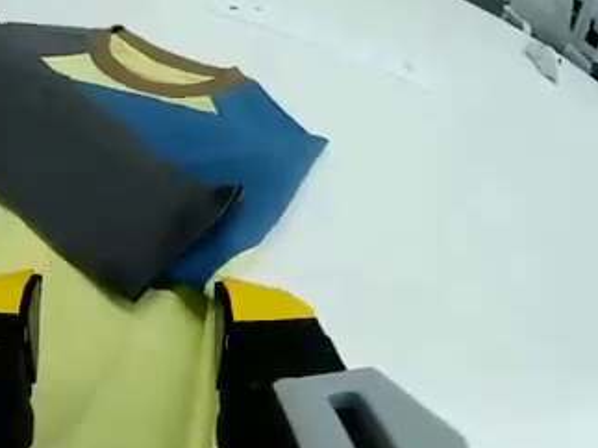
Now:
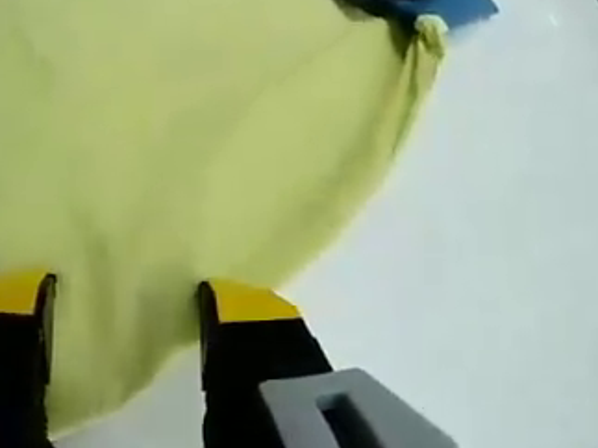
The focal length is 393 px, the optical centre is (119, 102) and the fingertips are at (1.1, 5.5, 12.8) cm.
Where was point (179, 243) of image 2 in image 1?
out of view
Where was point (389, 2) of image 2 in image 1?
[170, 276]
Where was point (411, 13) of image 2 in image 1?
[199, 280]
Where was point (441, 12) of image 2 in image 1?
[242, 233]
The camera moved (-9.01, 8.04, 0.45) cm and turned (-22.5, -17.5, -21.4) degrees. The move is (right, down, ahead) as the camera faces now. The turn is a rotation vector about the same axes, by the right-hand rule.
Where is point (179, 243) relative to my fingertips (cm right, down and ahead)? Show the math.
In image 1: out of view, so can't triangulate
Depth ≈ 12.4 cm
Right of the camera ≈ 2.0 cm
Down from the camera ≈ 4.7 cm
Offset = (right, down, depth) − fingertips = (2.0, 4.7, 12.4) − (1.1, 5.5, 12.8) = (0.9, -0.8, -0.4) cm
Between the fingers? yes
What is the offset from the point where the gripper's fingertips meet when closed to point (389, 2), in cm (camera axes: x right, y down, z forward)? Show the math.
In image 1: (170, 276)
Lens distortion: too large to triangulate
Depth ≈ 17.2 cm
Right of the camera ≈ 14.8 cm
Down from the camera ≈ -5.4 cm
Offset = (right, down, depth) − fingertips = (14.8, -5.4, 17.2) − (1.1, 5.5, 12.8) = (13.7, -10.9, 4.4) cm
Between the fingers? no
